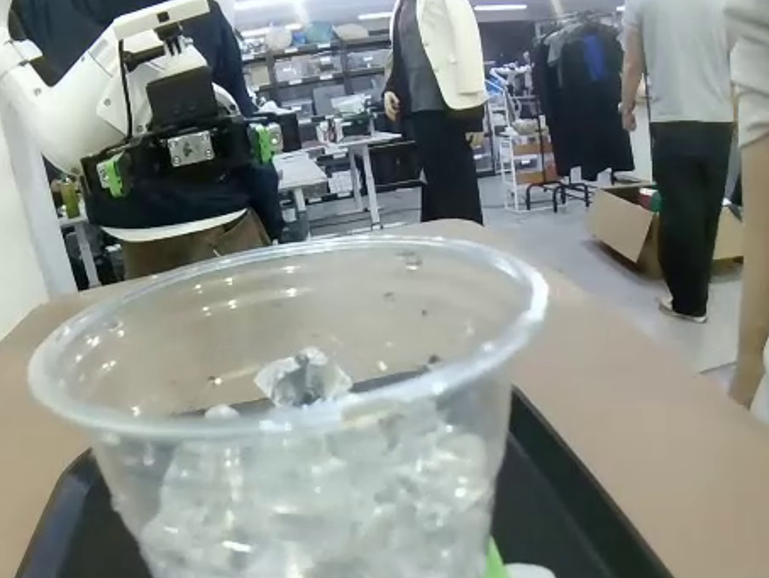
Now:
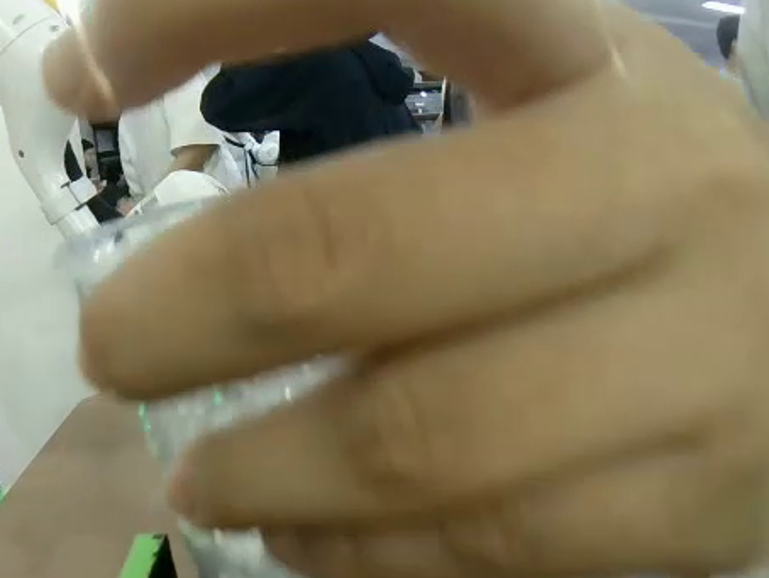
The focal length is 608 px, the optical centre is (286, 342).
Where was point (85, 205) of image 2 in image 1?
[29, 64]
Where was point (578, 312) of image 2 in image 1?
out of view
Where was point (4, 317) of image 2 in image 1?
out of view
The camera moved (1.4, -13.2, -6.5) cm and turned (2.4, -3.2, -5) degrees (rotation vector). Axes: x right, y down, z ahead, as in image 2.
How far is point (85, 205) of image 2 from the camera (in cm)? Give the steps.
Match in image 1: (29, 64)
Lens distortion: too large to triangulate
Depth ≈ 61.6 cm
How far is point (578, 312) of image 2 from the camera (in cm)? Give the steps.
Match in image 1: out of view, so can't triangulate
Depth ≈ 6.5 cm
